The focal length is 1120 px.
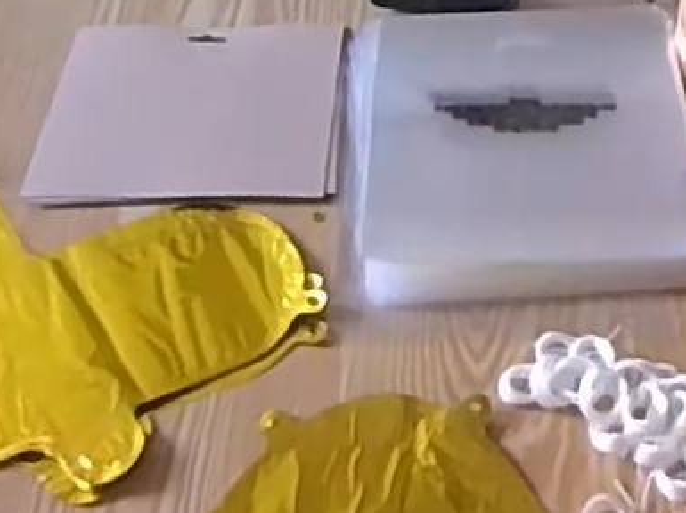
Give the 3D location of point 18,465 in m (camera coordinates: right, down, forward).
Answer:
(-0.171, 0.110, 0.620)

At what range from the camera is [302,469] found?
596 millimetres

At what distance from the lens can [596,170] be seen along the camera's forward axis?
2.278ft

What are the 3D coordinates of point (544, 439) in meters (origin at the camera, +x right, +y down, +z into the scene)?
(0.107, 0.096, 0.595)

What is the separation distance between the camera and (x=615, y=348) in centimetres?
61.9

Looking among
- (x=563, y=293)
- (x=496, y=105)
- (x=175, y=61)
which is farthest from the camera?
(x=175, y=61)

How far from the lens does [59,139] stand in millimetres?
787

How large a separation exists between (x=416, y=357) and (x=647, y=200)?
6.89 inches

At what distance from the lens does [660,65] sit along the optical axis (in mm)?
724

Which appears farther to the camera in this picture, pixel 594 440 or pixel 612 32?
pixel 612 32

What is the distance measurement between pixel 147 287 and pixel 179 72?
19.9cm

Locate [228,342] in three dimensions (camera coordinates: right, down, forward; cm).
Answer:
(-6.4, 4.8, 65.1)

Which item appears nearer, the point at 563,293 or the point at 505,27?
the point at 563,293

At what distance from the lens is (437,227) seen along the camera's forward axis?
68.7 centimetres

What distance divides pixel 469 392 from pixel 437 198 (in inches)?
5.26

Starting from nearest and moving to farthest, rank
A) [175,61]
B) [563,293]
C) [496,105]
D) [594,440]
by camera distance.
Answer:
[594,440] < [563,293] < [496,105] < [175,61]

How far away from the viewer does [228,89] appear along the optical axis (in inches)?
32.79

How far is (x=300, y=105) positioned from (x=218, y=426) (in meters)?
0.310

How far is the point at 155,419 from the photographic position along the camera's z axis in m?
0.625

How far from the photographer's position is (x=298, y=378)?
0.635 metres

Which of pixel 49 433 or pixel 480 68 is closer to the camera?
pixel 49 433

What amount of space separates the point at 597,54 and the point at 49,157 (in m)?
0.380

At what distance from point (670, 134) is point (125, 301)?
350 millimetres
